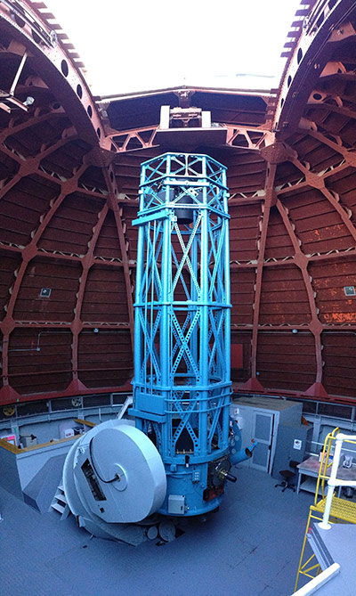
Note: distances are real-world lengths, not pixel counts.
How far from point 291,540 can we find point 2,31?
14.2m

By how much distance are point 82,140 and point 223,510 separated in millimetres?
13031

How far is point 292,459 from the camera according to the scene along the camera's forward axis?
41.9 ft

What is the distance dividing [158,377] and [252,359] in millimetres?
8651

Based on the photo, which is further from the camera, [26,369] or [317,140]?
[26,369]

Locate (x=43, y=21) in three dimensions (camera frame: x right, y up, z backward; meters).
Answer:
(-3.34, 6.84, -8.85)

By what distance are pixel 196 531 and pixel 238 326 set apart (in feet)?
30.8

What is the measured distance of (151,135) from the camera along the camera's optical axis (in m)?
13.2

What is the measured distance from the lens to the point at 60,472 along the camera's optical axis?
36.3 feet

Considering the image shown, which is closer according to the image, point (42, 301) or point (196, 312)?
point (196, 312)

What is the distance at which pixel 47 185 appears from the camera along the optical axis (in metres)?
14.0

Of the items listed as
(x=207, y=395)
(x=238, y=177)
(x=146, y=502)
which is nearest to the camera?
(x=146, y=502)

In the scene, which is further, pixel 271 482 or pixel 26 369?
pixel 26 369

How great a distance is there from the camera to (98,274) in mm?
16766

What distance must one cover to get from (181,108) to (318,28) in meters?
5.42

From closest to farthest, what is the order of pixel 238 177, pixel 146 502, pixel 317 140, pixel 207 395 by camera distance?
pixel 146 502 → pixel 207 395 → pixel 317 140 → pixel 238 177

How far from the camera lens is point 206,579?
774cm

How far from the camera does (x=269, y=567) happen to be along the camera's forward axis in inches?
321

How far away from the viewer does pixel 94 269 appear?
54.6ft

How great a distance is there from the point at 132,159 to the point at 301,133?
6.40 metres

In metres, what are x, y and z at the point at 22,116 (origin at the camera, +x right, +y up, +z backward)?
(-4.74, 5.54, -10.88)

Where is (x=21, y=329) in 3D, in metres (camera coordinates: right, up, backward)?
(-6.84, -1.36, -15.64)

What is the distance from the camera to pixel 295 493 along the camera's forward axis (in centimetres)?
1192
